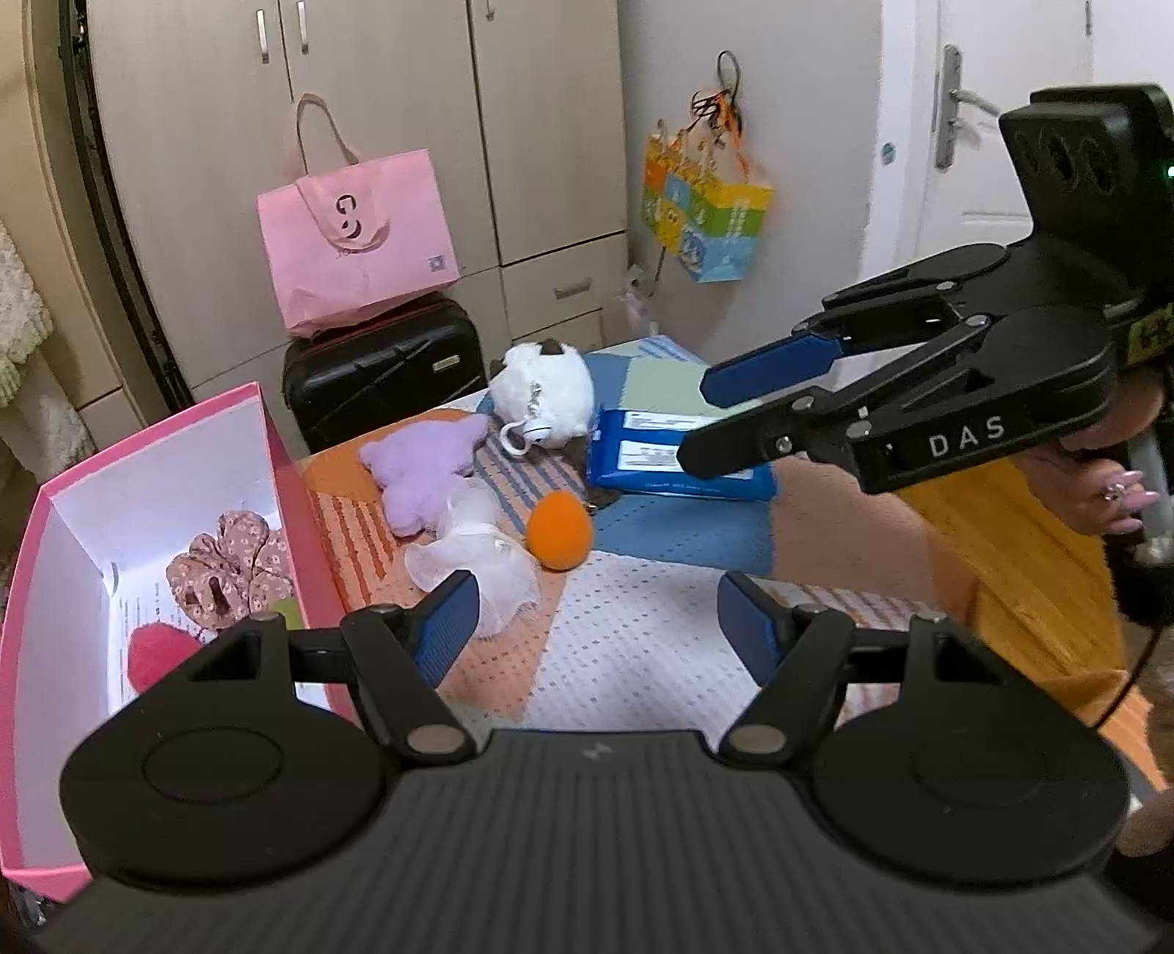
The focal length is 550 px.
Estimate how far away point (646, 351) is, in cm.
53.6
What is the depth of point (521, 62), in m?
0.875
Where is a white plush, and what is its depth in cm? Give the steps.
Pixel: (547, 393)
Endpoints: (491, 401), (594, 391)
Size in the image = √((594 − 491)² + (401 − 391)²) = 103 px
Real size ≈ 7.7 cm
Depth = focal length × real size ÷ size in the image = 550 × 7.7 ÷ 103 = 41.1 cm
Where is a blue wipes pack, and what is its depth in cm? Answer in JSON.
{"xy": [638, 470], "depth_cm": 36.7}
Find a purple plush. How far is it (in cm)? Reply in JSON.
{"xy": [426, 470], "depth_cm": 36.3}
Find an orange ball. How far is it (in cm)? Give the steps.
Pixel: (560, 530)
Endpoints: (559, 489), (559, 573)
Size in the image = 573 − 489 = 84 px
Real size ≈ 5.0 cm
Depth = focal length × real size ÷ size in the image = 550 × 5.0 ÷ 84 = 32.7 cm
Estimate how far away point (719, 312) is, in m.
1.102
